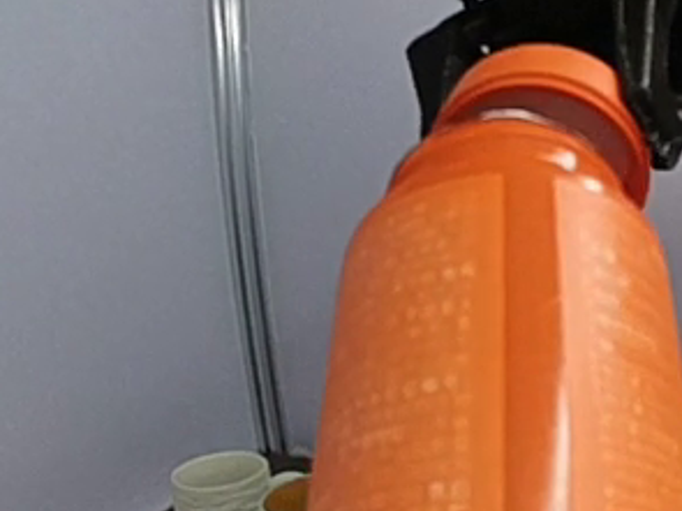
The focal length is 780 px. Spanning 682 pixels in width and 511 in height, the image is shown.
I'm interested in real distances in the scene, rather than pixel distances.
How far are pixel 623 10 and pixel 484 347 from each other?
0.394ft

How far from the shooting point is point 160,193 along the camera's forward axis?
2.925ft

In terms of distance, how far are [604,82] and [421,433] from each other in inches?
4.02

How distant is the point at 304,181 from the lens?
0.949m

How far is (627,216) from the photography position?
0.104 m

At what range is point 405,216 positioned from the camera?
0.107 m

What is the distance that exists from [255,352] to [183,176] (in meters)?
0.243

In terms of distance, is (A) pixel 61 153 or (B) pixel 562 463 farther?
(A) pixel 61 153

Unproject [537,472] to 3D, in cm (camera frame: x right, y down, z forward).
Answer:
(2.0, 2.2, 7.5)

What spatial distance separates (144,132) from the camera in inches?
34.33

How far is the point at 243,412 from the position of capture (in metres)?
0.985

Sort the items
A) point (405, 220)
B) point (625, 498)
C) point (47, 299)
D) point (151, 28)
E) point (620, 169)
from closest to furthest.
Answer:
point (625, 498) → point (405, 220) → point (620, 169) → point (47, 299) → point (151, 28)

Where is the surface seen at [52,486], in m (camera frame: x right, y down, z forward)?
(-0.295, 0.219, 0.721)

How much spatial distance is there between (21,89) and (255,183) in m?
0.343

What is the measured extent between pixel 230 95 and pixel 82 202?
0.266 metres

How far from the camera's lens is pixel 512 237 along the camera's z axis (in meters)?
0.096

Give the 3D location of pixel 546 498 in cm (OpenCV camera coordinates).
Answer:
(2.0, 2.4, 7.3)

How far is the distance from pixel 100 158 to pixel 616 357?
79.4 cm

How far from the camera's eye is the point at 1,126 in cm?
71.0

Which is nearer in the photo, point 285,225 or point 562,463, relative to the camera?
point 562,463

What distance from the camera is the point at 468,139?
113 mm

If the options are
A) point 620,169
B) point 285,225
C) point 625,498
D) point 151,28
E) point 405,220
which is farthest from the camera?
point 285,225

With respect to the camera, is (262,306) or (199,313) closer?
(199,313)
